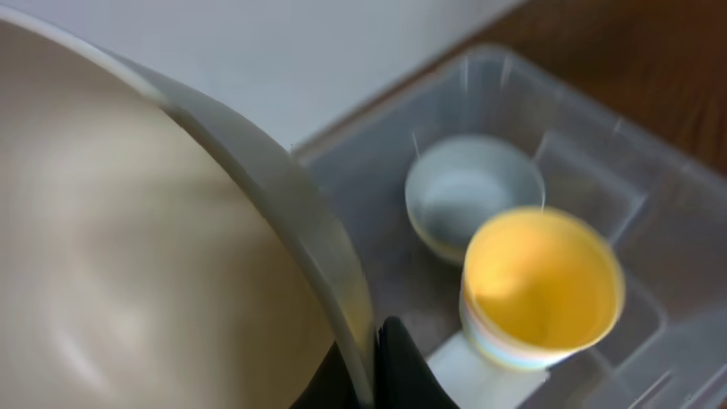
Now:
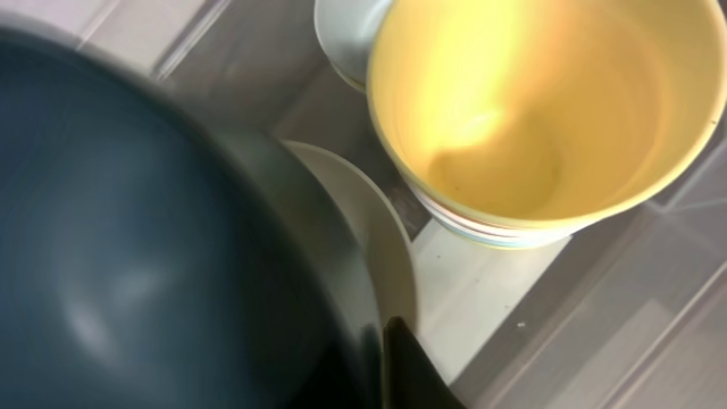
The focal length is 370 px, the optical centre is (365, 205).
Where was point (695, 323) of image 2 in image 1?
out of view
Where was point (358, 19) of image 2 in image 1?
[426, 189]
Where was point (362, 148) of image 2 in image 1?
[409, 274]
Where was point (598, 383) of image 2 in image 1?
out of view
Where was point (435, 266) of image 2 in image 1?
[449, 374]
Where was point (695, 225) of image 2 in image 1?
[633, 387]
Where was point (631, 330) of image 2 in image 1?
out of view
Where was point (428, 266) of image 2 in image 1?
[444, 373]
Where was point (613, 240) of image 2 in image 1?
[577, 385]
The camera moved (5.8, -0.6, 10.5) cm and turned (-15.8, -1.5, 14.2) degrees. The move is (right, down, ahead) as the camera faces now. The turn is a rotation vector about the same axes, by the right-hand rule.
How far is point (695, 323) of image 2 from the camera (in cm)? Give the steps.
Match in image 1: out of view, so can't triangulate
Estimated depth ≈ 19.3 cm
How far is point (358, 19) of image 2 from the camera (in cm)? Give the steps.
Match in image 1: (426, 189)
Lens distortion: small
With the camera's turn undone = (426, 189) rotated by (15.8, 1.5, -14.2) degrees = (420, 66)
Disparity in x = 420 − 358 = 62 px
Pixels from centre = 420 − 365 = 55 px
Depth = (focal length × move right − pixels from centre × move ahead) / disparity = (370 × 5.8 − 55 × 10.5) / 62 = (2146 − 577.5) / 62 = 1568.5 / 62 = 25.3 cm
